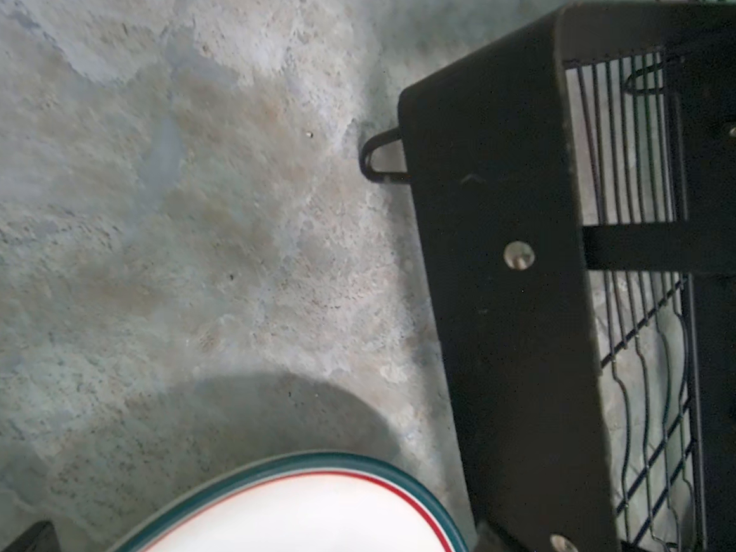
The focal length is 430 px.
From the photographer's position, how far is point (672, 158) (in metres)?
0.367

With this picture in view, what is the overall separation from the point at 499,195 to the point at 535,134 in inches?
0.72

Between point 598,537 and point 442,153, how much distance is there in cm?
12.8

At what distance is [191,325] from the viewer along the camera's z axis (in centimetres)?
12.3

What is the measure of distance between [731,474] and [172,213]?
0.463 meters

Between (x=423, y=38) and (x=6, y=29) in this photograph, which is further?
(x=423, y=38)

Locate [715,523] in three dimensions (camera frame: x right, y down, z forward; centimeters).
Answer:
(27.3, 18.9, 41.6)

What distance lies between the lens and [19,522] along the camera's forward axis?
8.8 centimetres

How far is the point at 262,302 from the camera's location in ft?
0.463

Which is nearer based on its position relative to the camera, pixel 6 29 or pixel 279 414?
pixel 6 29

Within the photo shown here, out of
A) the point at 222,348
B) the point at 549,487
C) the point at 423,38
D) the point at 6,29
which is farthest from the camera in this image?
the point at 423,38

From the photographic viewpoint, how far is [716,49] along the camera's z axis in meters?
0.333

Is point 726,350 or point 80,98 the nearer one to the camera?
point 80,98

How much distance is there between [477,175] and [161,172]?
9.8 centimetres

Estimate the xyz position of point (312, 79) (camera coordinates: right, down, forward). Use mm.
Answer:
(-22, -66, 157)

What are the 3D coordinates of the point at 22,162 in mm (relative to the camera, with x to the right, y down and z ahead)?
(-85, -27, 91)

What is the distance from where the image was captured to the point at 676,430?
1.275 ft

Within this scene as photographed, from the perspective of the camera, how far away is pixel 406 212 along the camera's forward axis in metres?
0.194

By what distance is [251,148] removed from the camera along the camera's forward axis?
0.139 m

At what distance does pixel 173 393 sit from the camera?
11.8 centimetres

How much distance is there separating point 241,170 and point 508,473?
0.470 feet

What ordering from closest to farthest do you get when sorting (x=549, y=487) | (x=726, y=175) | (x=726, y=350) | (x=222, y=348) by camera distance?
(x=222, y=348) < (x=549, y=487) < (x=726, y=175) < (x=726, y=350)

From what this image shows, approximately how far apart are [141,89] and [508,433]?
0.539ft
